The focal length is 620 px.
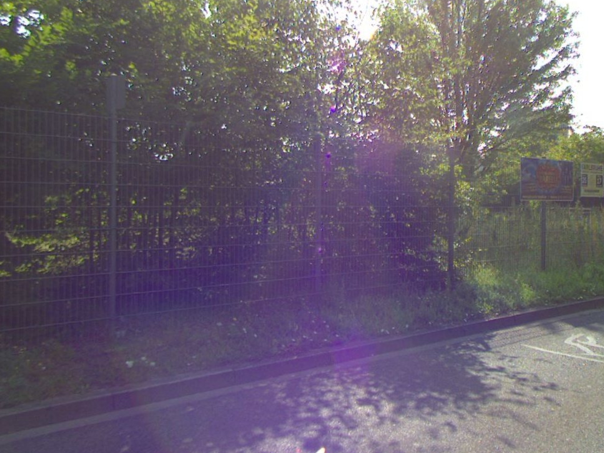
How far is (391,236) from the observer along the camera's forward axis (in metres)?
9.19

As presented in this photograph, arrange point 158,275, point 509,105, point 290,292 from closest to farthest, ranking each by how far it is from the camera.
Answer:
point 158,275
point 290,292
point 509,105

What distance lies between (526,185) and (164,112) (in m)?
6.09

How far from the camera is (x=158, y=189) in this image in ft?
22.9

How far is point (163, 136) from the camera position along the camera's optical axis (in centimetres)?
667

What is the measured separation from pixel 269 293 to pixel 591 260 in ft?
21.8

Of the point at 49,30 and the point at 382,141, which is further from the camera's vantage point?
the point at 382,141

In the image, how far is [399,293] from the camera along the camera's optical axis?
8087 mm

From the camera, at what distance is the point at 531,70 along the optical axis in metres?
17.9

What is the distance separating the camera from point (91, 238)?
9.01m

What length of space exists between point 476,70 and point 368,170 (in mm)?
12525

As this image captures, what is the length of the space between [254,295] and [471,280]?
293 cm

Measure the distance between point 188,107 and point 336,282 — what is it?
9.03 feet

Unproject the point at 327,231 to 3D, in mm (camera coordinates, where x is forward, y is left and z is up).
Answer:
(8358, -355, -60)

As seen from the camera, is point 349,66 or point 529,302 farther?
point 349,66

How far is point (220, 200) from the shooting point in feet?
26.0

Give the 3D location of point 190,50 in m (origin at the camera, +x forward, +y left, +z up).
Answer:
(6.46, 1.16, 1.77)

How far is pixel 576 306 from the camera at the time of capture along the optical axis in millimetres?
8382

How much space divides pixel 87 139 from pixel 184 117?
1127 millimetres

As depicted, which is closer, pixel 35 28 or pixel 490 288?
pixel 35 28

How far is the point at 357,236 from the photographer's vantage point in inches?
322

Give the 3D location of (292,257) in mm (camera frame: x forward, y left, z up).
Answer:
(8279, 115, -388)

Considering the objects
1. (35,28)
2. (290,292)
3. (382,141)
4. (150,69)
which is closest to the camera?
(35,28)
